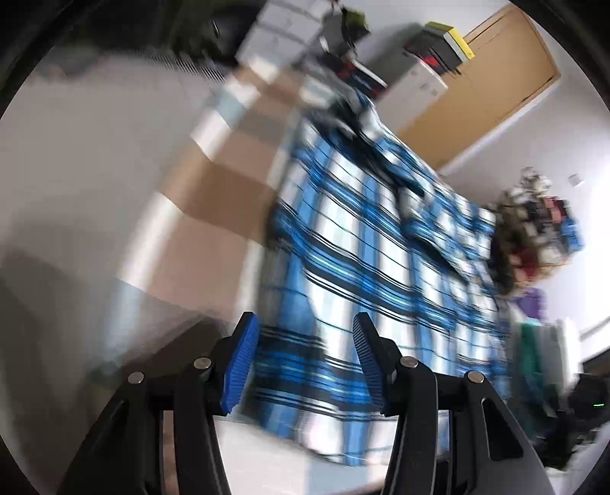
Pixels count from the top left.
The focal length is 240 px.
Input: Is the distance from the camera to the spot at pixel (443, 119) smaller than the distance from the camera to the spot at pixel (371, 361)? Return a boolean.
Output: false
Input: In terms of depth, which comes first from the camera: the spot at pixel (484, 155) or the spot at pixel (430, 393)?
Output: spot at pixel (430, 393)
Input: How far does the camera sit from the spot at pixel (211, 440) (mm)?
Output: 41
